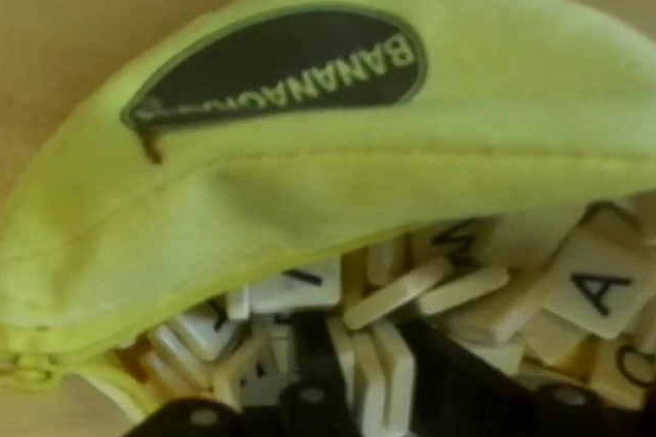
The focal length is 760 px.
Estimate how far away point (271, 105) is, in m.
0.123
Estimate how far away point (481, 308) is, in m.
0.159
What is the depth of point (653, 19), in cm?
15.2
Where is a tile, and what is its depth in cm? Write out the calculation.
Position in the image: (482, 281)
Opposite edges: (417, 307), (508, 271)
Span in pixels = sqrt((508 - 417)**2 + (307 - 271)**2) = 98 px
Actual span ~ 1.9 cm
Depth = focal length * actual span / span in pixels = 760 * 1.9 / 98 = 14.7 cm
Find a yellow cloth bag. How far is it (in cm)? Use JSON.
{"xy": [400, 95], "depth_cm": 12.6}
